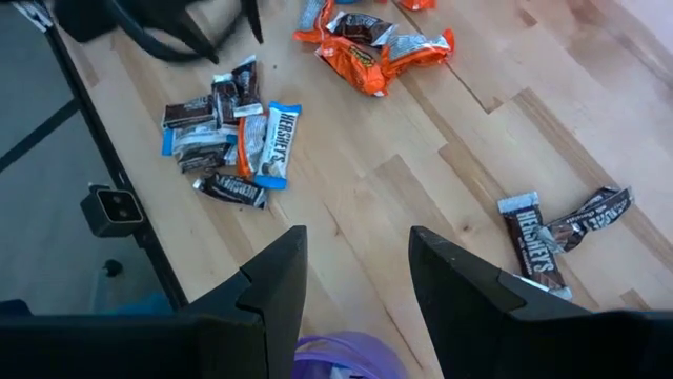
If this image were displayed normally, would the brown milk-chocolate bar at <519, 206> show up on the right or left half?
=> right
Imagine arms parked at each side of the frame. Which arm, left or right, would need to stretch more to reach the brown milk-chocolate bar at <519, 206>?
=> left
